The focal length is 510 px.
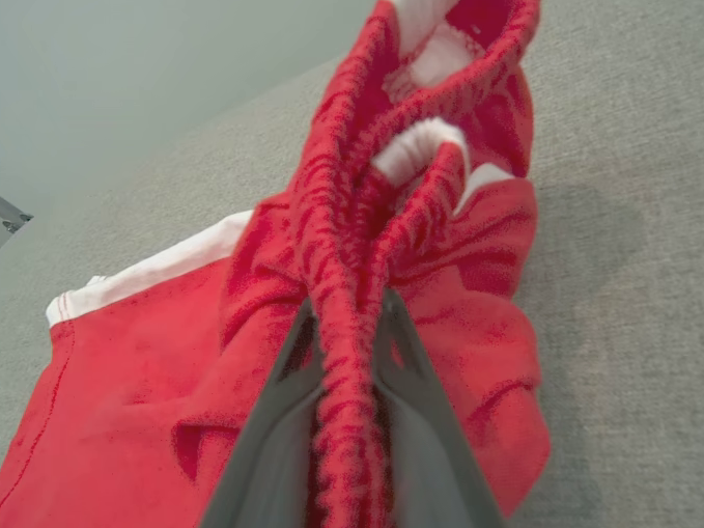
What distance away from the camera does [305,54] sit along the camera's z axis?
0.673 m

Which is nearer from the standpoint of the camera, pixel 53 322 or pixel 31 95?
pixel 53 322

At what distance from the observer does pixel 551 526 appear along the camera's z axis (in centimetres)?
12.1

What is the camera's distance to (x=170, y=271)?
0.251 metres

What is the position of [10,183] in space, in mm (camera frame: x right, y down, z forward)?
(-658, -156, 957)

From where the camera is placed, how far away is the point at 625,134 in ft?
0.553

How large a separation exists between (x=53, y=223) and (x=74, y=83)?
1.287ft

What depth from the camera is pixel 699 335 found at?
0.411 ft

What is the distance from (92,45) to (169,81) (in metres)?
0.112

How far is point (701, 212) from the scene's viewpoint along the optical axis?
14.1 cm

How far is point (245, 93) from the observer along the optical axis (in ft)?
2.418

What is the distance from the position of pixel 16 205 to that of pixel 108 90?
0.438 meters

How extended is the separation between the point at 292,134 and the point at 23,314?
0.255 m

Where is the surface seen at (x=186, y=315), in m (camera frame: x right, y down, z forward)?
(-0.075, 0.024, 0.229)

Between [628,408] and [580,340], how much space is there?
21 millimetres

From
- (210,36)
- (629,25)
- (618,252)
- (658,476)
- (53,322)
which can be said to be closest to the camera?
(658,476)

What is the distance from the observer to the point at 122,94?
2.511ft

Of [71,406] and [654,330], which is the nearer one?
[654,330]

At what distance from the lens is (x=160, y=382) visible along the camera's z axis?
8.25 inches

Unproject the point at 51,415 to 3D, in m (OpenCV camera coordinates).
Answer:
(-0.148, 0.075, 0.245)

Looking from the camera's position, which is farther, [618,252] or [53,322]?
[53,322]

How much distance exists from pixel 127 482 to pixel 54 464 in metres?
0.059

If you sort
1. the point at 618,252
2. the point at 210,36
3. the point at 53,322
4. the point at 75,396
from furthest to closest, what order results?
1. the point at 210,36
2. the point at 53,322
3. the point at 75,396
4. the point at 618,252
